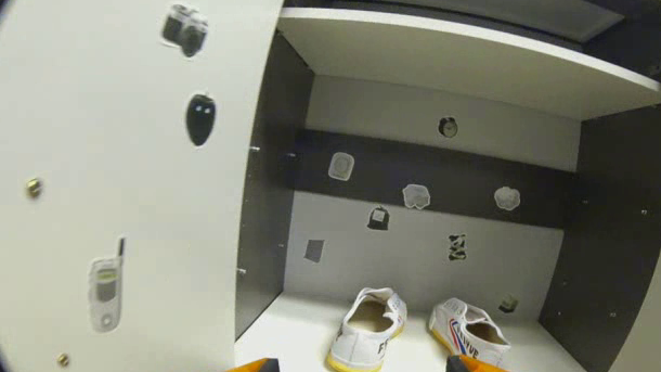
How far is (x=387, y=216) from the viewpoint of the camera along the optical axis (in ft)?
1.813

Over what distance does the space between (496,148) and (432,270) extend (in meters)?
0.256

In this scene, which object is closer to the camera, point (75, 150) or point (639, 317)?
point (75, 150)

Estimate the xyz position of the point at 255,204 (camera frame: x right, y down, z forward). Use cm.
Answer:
(-8.9, 2.4, 40.2)

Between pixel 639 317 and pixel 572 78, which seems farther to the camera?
pixel 572 78

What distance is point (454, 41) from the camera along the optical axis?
0.328 m

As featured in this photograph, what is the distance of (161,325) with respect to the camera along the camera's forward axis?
21.1cm

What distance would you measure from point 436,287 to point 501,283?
0.117m

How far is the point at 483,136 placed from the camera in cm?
52.4

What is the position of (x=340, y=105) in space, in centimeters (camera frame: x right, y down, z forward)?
(1.5, -15.0, 55.8)

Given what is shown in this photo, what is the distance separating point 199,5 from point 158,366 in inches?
11.30

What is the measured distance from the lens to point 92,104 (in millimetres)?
133

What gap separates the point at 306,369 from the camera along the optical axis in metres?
0.347

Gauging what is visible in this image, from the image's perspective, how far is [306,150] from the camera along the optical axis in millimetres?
568

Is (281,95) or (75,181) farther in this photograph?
(281,95)

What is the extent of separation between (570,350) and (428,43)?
0.523 meters

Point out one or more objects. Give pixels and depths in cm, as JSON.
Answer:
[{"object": "shoe cabinet", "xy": [474, 49], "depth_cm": 33.7}]

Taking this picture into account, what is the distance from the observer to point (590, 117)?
447mm
